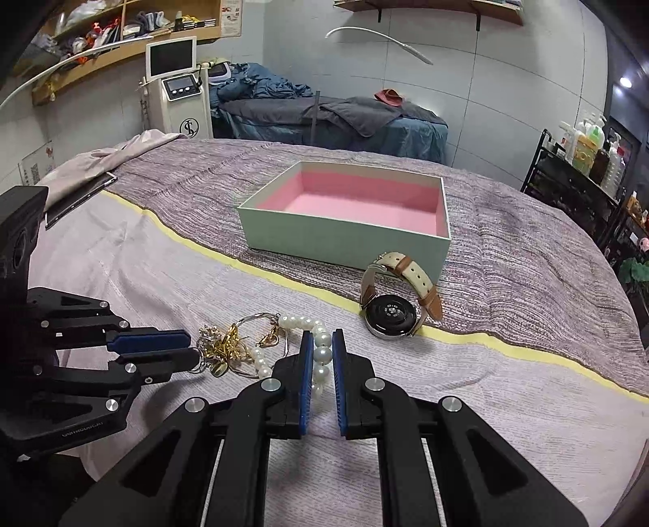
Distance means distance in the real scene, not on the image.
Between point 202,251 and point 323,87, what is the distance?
6.553 feet

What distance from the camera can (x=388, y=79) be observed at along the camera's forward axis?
1183mm

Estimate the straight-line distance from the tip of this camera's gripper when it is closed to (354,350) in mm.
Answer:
42

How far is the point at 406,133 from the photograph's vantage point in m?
0.794

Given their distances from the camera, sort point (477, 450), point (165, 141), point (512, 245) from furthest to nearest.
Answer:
point (165, 141) > point (512, 245) > point (477, 450)

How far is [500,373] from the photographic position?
0.427ft

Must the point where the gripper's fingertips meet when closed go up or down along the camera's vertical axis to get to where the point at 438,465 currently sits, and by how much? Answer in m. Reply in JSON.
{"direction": "down", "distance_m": 0.023}

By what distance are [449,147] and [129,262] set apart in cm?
148.5

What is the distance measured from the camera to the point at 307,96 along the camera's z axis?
5.014 feet

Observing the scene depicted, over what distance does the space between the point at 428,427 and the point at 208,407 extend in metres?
0.071

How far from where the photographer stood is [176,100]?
979mm

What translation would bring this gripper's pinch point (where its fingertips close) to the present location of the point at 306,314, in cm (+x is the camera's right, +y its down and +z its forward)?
(-1.5, -0.5, 5.8)

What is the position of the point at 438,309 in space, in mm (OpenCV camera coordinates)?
(73, 23, 146)

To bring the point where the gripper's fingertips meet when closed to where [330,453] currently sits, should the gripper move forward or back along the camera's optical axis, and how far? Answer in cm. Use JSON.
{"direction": "back", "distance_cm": 2.2}

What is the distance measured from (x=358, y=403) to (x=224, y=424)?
4.4 centimetres

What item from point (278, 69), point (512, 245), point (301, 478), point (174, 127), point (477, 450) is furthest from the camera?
point (278, 69)

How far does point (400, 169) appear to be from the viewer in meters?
0.413

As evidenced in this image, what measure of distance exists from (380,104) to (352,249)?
0.879m

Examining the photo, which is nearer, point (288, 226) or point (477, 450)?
point (477, 450)

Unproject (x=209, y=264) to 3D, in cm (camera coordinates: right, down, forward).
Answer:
(-11.9, -0.9, 23.9)

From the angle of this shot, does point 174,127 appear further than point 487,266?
Yes

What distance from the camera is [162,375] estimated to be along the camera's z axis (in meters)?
0.113

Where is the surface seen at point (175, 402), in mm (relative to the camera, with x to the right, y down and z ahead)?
(-98, 86, 127)

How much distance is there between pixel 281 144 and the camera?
1.819 ft

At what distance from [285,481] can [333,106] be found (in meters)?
1.055

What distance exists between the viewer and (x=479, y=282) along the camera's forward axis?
20.0 cm

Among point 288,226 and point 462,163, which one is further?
point 462,163
